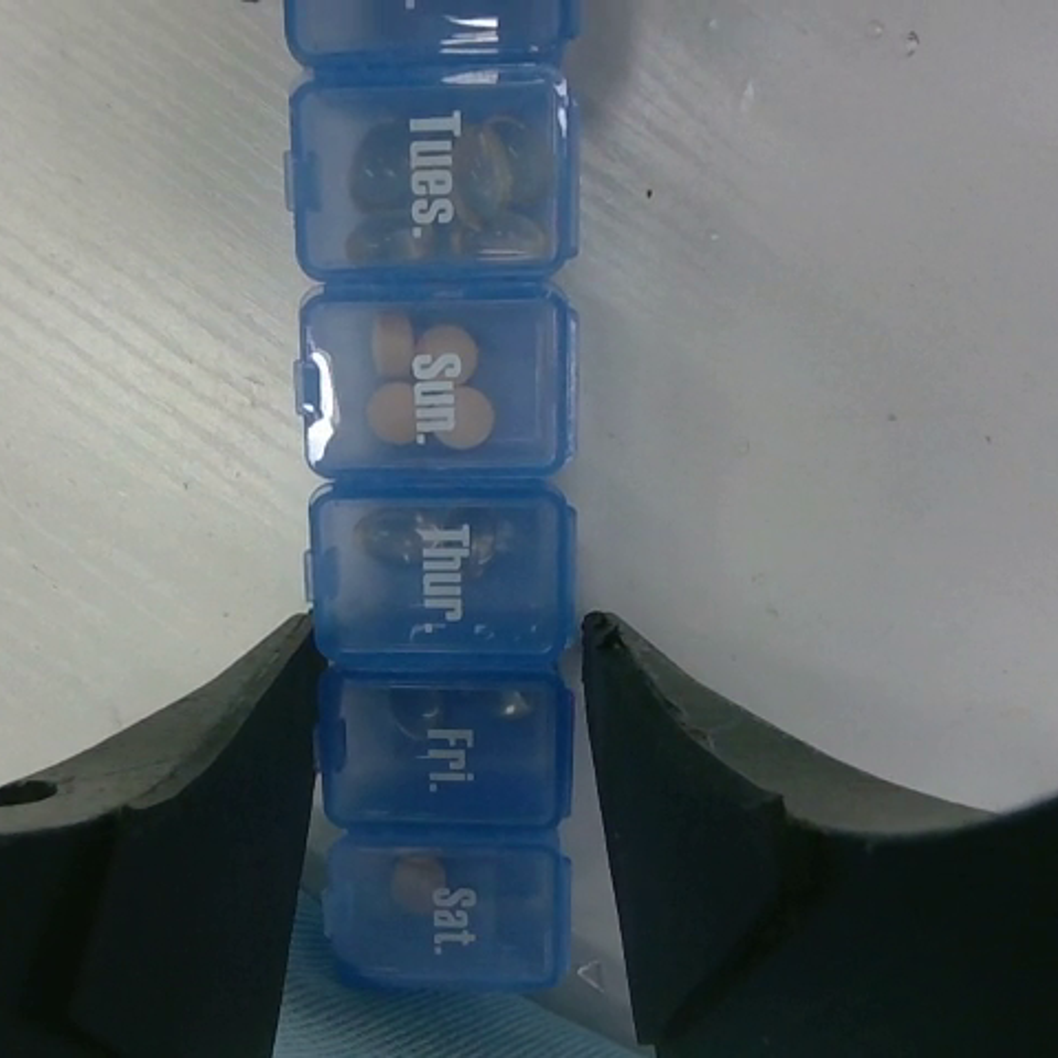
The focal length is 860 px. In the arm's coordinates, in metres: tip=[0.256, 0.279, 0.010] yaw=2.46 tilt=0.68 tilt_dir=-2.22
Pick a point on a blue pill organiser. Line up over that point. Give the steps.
Blue pill organiser: pixel (424, 175)
Going straight down, the gripper lands at: (454, 629)
Gap right in the image ≈ -0.004 m
Gap up in the image ≈ 0.072 m
Image right, in the arm's axes = (cos(yaw), sin(yaw)) = (cos(2.46), sin(2.46)) = (-0.777, 0.630)
Image up, in the arm's axes = (-sin(yaw), cos(yaw)) = (-0.630, -0.777)
Move = gap right · image right + gap up · image up = -0.004 · (-0.777, 0.630) + 0.072 · (-0.630, -0.777) = (-0.042, -0.058) m
Goal = tip + move = (0.256, 0.279) + (-0.042, -0.058) = (0.214, 0.221) m
Length of the move = √((-0.042)² + (-0.058)²) = 0.072 m
Lined up to begin with (within 0.02 m)? 0.072 ≥ 0.02, so no
